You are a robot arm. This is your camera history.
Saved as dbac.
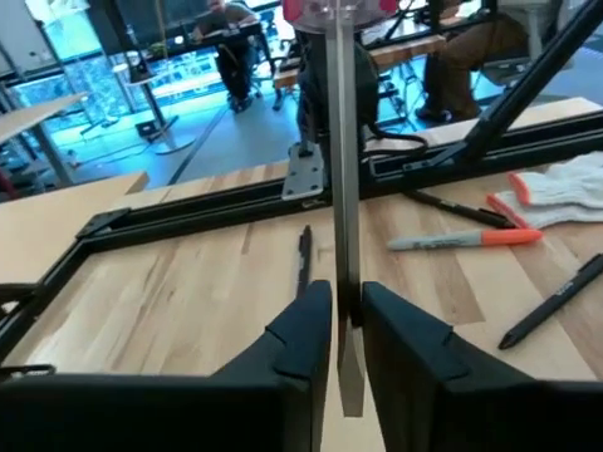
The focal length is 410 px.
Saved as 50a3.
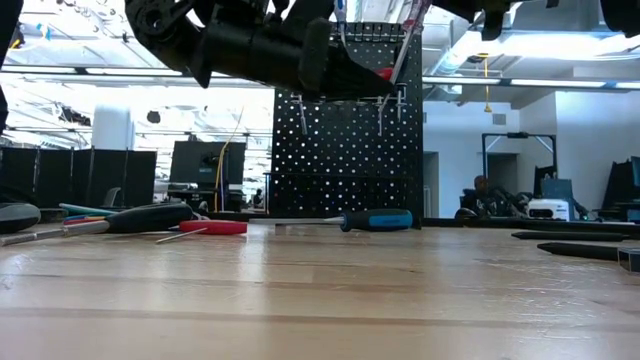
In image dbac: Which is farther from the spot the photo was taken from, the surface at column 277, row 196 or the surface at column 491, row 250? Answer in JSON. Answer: {"answer": "surface at column 277, row 196"}
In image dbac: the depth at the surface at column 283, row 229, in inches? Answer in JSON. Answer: {"answer_in": 18.9}
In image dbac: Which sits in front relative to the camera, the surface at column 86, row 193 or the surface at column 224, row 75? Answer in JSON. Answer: {"answer": "surface at column 86, row 193"}
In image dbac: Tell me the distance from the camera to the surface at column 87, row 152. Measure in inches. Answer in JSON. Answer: {"answer_in": 161.6}
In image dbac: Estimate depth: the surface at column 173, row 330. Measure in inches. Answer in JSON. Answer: {"answer_in": 14.8}
